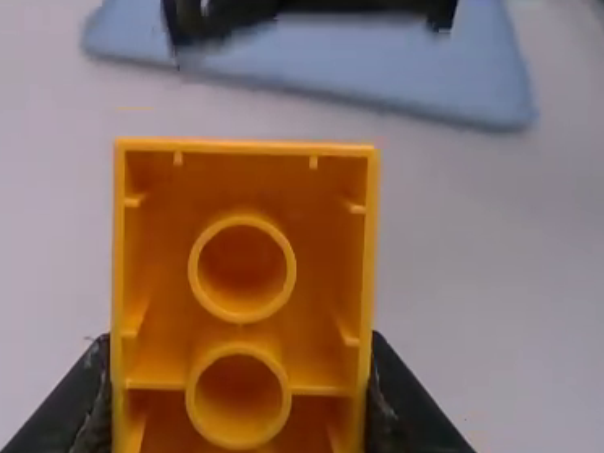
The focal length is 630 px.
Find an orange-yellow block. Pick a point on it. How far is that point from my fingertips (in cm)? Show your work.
Where the fingertips would meet: pixel (222, 371), depth: about 9.5 cm
Orange-yellow block: pixel (243, 248), depth: about 8.7 cm
Ahead = object depth - fingertip depth = 8.7 - 9.5 = -0.8 cm
Right of the fingertips: about 0.3 cm
Down from the fingertips: about -2.0 cm
Distance = sqrt(ahead^2 + right^2 + down^2) = sqrt((-0.8)^2 + 0.3^2 + (-2.0)^2) = 2.2 cm
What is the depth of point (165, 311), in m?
0.088
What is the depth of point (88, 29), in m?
0.557
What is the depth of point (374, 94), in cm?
51.1
